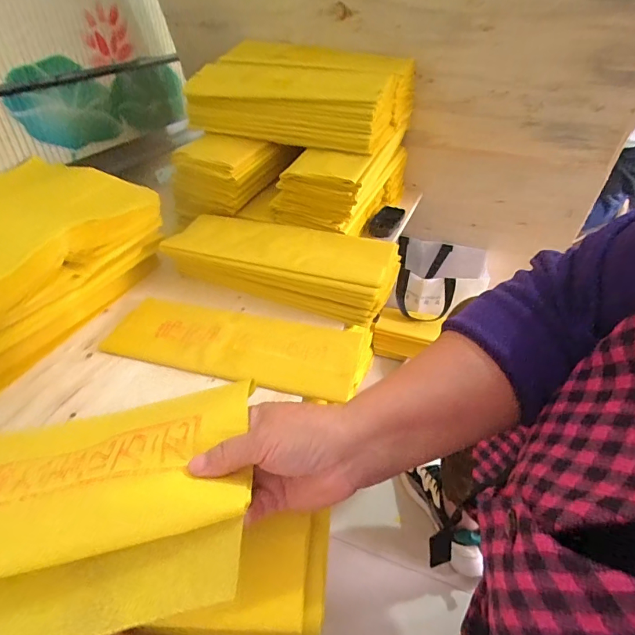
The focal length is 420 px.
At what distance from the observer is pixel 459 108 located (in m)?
0.867

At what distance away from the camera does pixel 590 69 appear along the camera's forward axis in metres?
0.734

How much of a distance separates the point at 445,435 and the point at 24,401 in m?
0.524

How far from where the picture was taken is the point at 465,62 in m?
0.786

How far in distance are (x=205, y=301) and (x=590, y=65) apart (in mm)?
783

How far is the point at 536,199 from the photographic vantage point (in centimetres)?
94.7

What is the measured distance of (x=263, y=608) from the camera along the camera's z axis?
269 millimetres

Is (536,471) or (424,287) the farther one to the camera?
(424,287)

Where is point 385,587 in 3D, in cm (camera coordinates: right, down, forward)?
(11.7, 46.5, 71.9)

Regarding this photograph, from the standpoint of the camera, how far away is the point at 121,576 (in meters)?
0.246

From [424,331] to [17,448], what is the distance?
3.058ft

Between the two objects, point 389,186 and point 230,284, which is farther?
point 389,186

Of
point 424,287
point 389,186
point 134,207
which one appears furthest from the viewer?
point 424,287

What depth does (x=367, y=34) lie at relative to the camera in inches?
32.73

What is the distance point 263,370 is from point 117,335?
0.236m

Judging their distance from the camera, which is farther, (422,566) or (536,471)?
(422,566)

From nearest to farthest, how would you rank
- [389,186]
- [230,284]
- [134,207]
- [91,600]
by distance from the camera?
[91,600]
[134,207]
[230,284]
[389,186]

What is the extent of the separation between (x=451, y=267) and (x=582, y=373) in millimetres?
988

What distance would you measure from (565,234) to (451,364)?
89.5 cm

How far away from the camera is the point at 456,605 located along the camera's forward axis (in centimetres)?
69.7

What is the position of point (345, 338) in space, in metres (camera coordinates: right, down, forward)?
(0.040, 0.030, 0.600)

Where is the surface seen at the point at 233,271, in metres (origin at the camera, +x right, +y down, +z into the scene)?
(-0.134, -0.073, 0.666)

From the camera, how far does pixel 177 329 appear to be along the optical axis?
2.044 feet
